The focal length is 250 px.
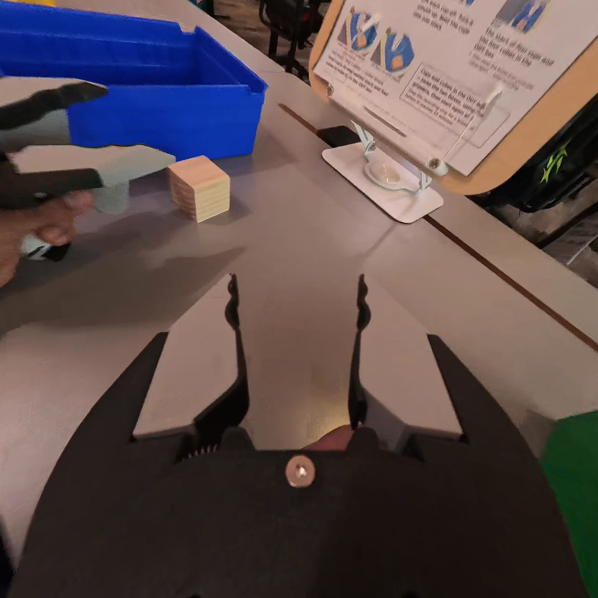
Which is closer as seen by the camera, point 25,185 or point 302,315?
point 25,185

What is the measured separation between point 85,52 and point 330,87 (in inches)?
14.15

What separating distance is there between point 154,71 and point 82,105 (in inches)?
9.91

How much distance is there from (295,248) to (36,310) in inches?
10.51

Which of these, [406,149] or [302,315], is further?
[406,149]

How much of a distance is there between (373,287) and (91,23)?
548 mm

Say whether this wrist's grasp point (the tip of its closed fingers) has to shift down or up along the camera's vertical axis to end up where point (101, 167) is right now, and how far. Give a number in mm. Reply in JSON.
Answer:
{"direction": "up", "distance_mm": 80}

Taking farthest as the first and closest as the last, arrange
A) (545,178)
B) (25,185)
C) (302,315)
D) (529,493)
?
(545,178) → (302,315) → (25,185) → (529,493)

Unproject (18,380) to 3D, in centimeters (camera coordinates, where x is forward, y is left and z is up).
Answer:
(19.2, 21.5, -6.2)

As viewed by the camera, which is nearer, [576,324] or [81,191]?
[81,191]

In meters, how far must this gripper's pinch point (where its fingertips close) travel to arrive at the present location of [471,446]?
0.114

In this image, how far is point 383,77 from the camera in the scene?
34.0cm

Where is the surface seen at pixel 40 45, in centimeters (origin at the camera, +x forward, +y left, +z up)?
(33.6, 34.7, 33.9)

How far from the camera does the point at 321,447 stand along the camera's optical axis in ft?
0.686

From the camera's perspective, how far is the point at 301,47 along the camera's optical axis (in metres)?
2.356

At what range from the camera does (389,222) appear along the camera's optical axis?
424 mm

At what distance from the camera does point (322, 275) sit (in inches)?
12.74

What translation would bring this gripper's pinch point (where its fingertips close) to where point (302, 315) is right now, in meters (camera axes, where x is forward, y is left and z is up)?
(0.131, -0.005, -0.033)

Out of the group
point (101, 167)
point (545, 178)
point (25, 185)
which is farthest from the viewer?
point (545, 178)

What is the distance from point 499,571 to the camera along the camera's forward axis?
3.8 centimetres

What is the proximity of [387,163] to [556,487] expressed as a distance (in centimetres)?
54.5

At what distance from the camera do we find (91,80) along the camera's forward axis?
0.387 metres

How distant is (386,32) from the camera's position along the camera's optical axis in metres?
0.325

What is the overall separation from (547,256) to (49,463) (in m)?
0.748

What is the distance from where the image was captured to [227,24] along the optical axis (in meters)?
3.285

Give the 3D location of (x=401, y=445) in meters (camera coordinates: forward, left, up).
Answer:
(0.063, -0.026, -0.037)

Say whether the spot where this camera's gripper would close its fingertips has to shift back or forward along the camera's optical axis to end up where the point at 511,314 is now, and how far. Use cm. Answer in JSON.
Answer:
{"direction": "forward", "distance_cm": 21.6}
